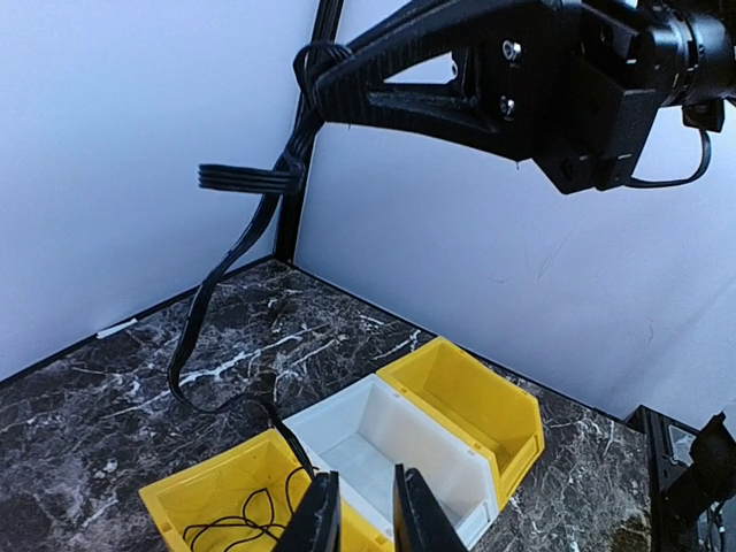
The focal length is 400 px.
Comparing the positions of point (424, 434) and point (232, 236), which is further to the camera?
point (232, 236)

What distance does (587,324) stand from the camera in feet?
1.78

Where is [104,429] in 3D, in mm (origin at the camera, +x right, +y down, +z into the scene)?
(-254, 151, 317)

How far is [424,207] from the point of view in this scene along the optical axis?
0.62 metres

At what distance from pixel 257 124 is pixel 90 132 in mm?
283

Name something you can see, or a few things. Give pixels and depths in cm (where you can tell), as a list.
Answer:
- black cable (236, 253)
- white bin (380, 443): 37.7 cm

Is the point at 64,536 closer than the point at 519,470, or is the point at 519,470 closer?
the point at 64,536

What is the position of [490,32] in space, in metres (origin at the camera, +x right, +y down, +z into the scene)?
(0.039, -0.073, 0.097)

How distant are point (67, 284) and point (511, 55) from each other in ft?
1.63

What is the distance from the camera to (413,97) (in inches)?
5.06

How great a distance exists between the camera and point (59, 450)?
277 millimetres

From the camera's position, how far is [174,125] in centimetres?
44.8

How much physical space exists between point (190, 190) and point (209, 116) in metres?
0.11

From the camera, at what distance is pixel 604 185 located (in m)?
0.12

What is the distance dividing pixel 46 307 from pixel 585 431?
717 millimetres

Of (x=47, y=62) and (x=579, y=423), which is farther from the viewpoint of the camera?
(x=579, y=423)

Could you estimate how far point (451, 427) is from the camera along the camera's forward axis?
1.075 ft

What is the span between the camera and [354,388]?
13.97 inches
